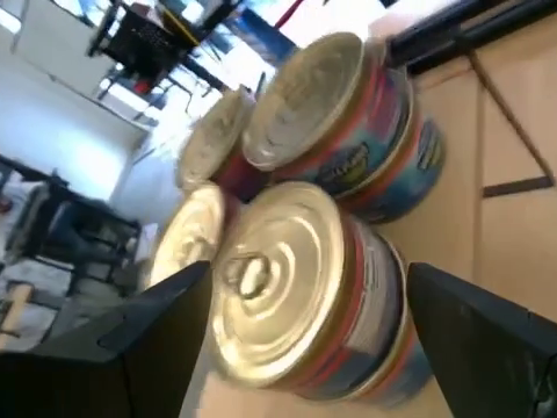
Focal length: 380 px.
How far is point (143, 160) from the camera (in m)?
3.970
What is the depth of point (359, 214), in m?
0.209
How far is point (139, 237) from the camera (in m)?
3.119
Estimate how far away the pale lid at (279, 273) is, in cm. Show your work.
Actual size ≈ 8.4 cm
Endpoints: (228, 375), (321, 191)
Size in the image = √((321 - 228)² + (375 - 191)²) = 206 px
Distance from the camera = focal length · actual size / size in the image = 380 · 8.4 / 206 = 15.5 cm
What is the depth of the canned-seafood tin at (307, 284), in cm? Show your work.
Actual size ≈ 7.9 cm
Endpoints: (288, 390), (324, 192)
Size in the image = √((324 - 288)² + (390 - 192)²) = 201 px
Distance from the camera = focal length · actual size / size in the image = 380 · 7.9 / 201 = 14.9 cm
